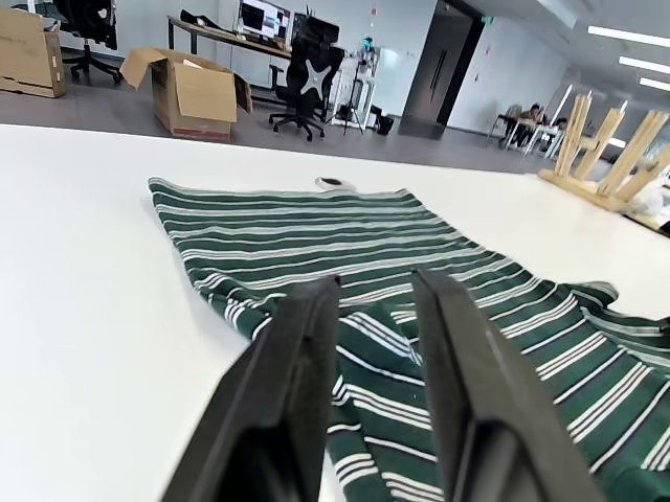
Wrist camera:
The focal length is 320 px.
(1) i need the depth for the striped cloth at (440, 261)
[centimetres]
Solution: 36.3 centimetres.
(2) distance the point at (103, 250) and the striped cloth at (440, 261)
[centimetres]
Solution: 32.3 centimetres.
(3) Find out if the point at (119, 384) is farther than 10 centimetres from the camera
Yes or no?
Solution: Yes.
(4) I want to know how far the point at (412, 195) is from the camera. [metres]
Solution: 0.533 metres.
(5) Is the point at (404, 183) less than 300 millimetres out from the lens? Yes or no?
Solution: No.
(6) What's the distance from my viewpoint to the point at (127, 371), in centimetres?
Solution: 17.6 centimetres.
